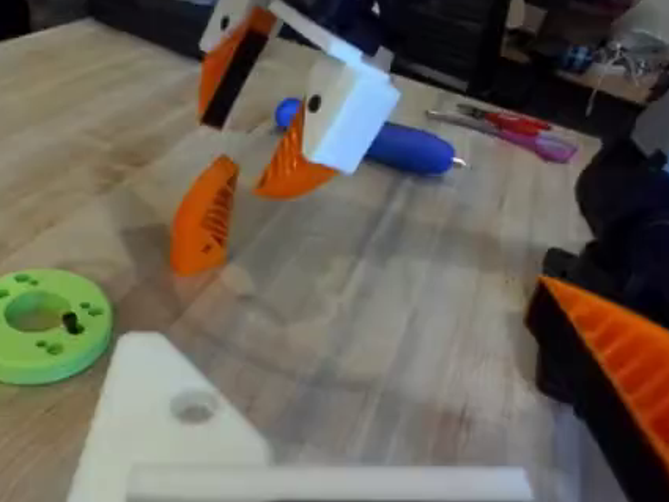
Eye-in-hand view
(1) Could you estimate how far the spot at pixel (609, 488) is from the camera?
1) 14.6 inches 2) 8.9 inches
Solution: 1)
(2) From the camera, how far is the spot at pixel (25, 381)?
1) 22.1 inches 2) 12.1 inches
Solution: 2)
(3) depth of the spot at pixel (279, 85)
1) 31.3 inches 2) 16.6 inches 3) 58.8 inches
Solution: 1)
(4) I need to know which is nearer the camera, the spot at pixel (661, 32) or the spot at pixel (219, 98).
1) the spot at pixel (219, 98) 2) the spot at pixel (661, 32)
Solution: 1)
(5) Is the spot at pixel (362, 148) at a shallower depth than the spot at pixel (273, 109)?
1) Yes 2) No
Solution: 1)
